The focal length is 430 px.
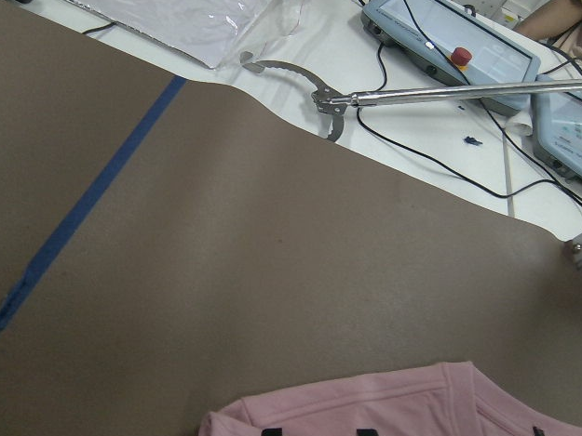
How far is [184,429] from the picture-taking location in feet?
0.70

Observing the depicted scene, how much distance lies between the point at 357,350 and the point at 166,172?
17.2 cm

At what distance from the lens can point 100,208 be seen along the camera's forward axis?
0.27m

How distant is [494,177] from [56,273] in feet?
1.82

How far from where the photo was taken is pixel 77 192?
26.7 cm

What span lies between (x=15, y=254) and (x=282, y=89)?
1.324ft

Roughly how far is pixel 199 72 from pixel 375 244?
0.34 metres

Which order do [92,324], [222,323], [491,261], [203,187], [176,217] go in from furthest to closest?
[491,261], [203,187], [176,217], [222,323], [92,324]

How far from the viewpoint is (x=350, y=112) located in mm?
583

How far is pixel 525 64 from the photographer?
772mm

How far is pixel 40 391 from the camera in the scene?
202mm

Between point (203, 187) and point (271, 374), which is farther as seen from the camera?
point (203, 187)

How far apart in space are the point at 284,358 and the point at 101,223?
0.14 m

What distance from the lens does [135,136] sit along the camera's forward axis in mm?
306

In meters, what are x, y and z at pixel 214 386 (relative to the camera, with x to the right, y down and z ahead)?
(-0.040, 0.089, 0.229)

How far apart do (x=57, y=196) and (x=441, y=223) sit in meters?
0.28

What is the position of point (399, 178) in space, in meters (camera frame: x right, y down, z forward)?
(0.092, -0.033, 0.369)

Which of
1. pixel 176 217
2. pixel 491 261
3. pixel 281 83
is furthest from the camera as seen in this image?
pixel 281 83

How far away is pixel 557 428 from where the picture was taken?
0.28 metres

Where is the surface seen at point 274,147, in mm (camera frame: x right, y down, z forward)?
(-13, -56, 343)

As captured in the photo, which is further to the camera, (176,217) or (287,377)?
(176,217)

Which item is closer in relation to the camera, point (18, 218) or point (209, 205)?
point (18, 218)

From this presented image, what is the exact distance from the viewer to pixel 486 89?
2.072 ft
